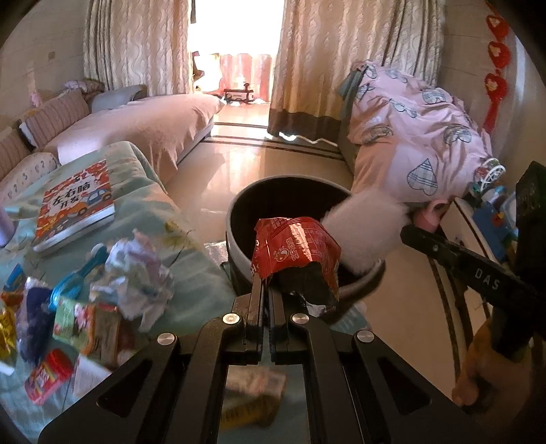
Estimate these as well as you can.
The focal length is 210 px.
Farther one, the red snack wrapper at [295, 251] or the round dark trash bin at [273, 194]? -> the round dark trash bin
How far does the camera sit from the point at [143, 178]? -> approx. 34.3 cm
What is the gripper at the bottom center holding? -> It is holding a crumpled red wrapper.
distance from camera to the pink sofa at [143, 123]? -> approx. 90.5 cm
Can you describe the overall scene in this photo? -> A gripper works in a home interior with pink upholstered furniture, curtains and a tiled floor. A table covered with crumpled wrappers and packages is on the left, and a round dark bin stands beside it. Another black gripper or tool reaches in from the right.
